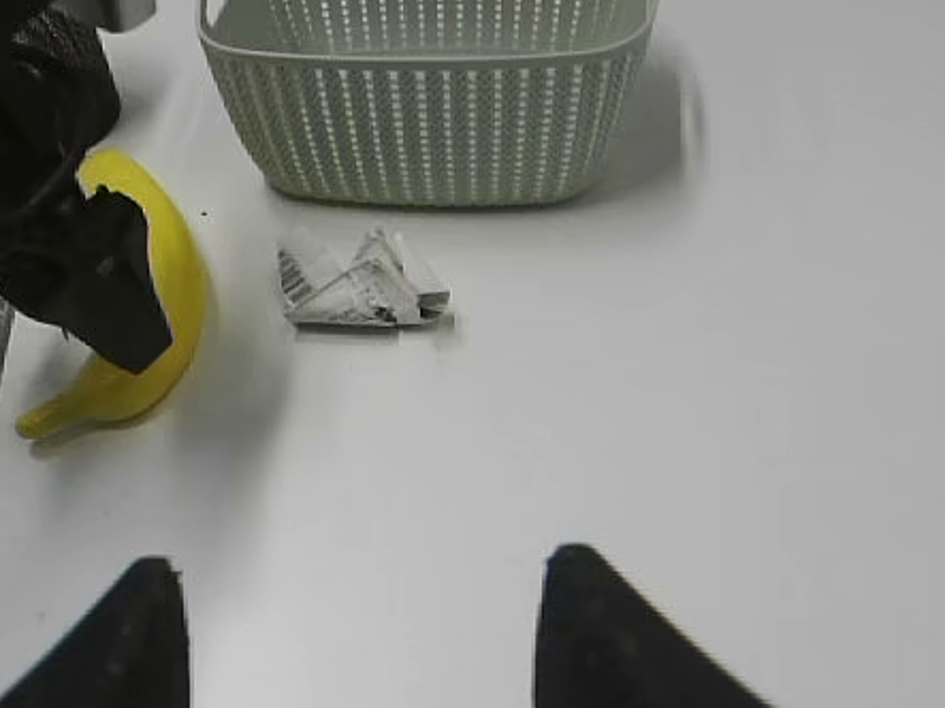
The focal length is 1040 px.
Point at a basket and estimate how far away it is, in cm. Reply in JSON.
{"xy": [395, 69], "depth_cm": 44.1}
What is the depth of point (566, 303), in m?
0.465
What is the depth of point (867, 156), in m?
0.506
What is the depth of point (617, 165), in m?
0.522
